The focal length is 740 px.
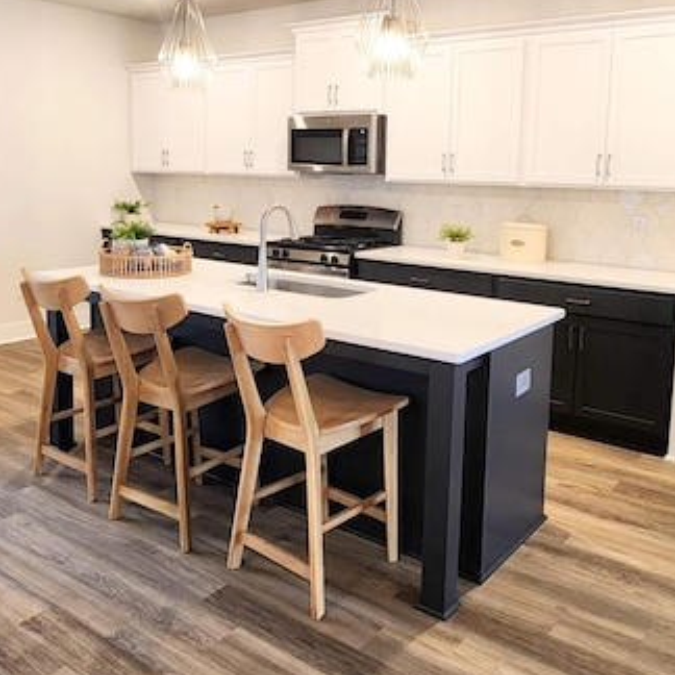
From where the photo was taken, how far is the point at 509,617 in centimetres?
270

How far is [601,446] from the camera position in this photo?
424cm

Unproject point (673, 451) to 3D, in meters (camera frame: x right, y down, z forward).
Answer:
(1.77, 0.57, 4.05)

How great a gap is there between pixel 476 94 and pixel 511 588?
3011 mm

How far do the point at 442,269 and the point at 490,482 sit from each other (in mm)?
2052

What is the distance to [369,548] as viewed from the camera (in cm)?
313

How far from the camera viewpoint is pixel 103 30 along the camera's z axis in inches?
246

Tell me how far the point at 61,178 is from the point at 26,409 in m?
2.48

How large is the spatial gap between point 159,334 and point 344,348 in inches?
28.6

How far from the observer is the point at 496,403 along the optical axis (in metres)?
2.72

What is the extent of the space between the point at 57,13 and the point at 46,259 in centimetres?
208

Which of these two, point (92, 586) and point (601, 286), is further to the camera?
point (601, 286)

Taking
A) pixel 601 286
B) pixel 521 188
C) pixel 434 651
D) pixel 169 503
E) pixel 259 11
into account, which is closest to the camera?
pixel 434 651

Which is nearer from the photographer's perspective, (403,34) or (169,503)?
(403,34)

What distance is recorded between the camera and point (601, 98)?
13.6 ft

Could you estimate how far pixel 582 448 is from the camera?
4.21 m

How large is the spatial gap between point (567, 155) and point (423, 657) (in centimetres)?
300

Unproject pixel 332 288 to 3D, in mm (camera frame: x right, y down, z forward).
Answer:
(-27, -251, 3576)

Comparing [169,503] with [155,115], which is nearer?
[169,503]

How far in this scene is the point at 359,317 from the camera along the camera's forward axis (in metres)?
2.87

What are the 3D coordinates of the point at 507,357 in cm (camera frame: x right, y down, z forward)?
(61, 6, 273)

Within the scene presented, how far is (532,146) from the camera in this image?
446 centimetres

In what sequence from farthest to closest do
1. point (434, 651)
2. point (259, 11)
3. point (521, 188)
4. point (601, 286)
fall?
point (259, 11)
point (521, 188)
point (601, 286)
point (434, 651)
